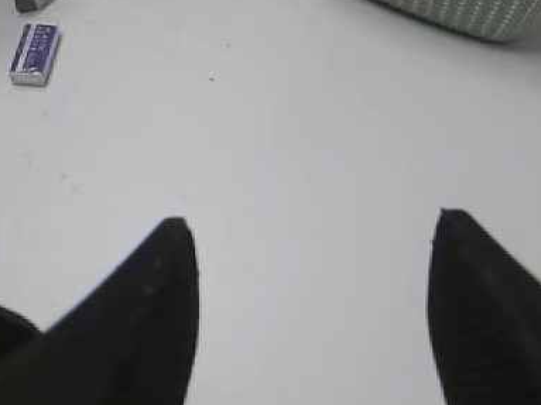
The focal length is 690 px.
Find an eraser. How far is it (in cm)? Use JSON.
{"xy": [34, 52], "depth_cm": 43.6}
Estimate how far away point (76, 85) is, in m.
0.43
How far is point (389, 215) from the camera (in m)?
0.40
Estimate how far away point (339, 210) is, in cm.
39.7
